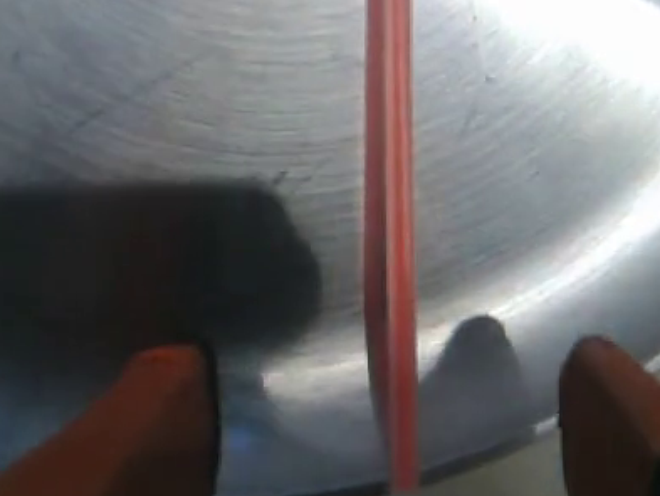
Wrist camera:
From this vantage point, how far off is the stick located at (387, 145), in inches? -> 5.7 inches.
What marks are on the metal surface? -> fine curved lines and scratches
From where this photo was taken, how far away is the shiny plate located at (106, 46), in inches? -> 5.3 inches.
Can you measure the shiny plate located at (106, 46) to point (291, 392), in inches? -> 2.7 inches.
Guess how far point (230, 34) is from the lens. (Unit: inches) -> 5.4 inches.
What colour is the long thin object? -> The long thin object is red.
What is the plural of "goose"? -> The plural of "goose" is "geese".
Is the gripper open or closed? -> The gripper is open, with a wide gap between its fingers.
